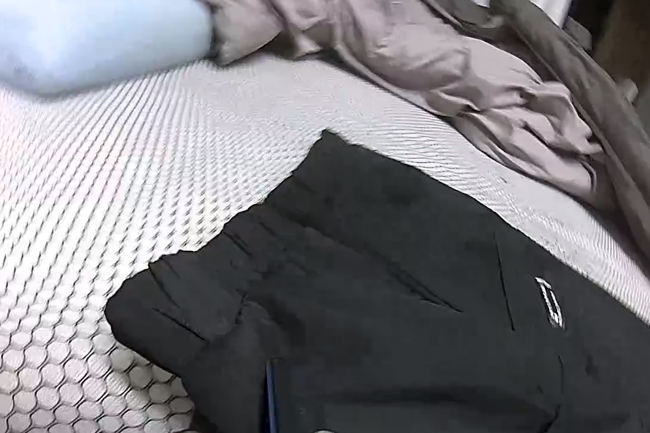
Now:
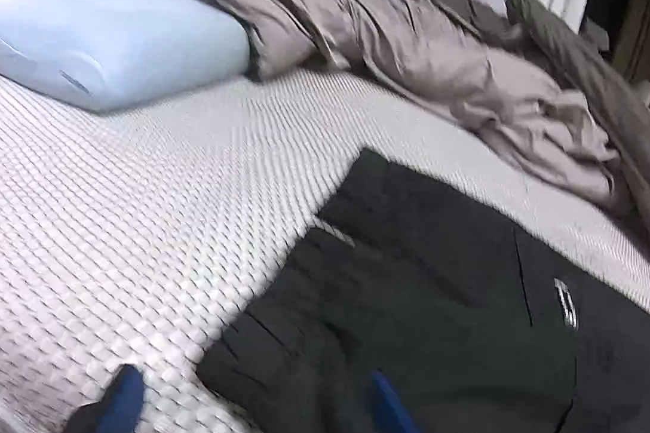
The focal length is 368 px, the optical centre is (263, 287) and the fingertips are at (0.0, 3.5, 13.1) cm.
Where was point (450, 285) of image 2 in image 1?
[413, 277]
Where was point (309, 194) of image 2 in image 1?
[259, 179]
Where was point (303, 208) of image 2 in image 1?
[252, 192]
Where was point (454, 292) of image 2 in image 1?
[417, 285]
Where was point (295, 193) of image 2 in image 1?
[244, 177]
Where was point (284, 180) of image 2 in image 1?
[233, 165]
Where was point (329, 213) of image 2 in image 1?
[279, 196]
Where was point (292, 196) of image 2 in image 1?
[240, 181]
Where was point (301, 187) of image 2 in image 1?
[251, 172]
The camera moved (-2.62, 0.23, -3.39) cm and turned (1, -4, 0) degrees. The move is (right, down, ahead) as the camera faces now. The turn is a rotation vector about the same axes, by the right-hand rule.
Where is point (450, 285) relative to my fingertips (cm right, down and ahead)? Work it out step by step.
Match in image 1: (413, 277)
Lens distortion: too large to triangulate
Depth: about 28.6 cm
Right of the camera: about 16.0 cm
Down from the camera: about -0.2 cm
From the fingertips = (right, down, depth) - fingertips = (16.0, -0.2, 28.6) - (0.0, 3.5, 13.1) = (16.0, -3.7, 15.5) cm
Between the fingers? no
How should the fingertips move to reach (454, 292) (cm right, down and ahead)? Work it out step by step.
Match in image 1: (417, 285)
Lens distortion: too large to triangulate
Depth: about 28.0 cm
Right of the camera: about 16.1 cm
Down from the camera: about 0.4 cm
From the fingertips = (right, down, depth) - fingertips = (16.1, 0.4, 28.0) - (0.0, 3.5, 13.1) = (16.1, -3.1, 14.9) cm
Between the fingers? no
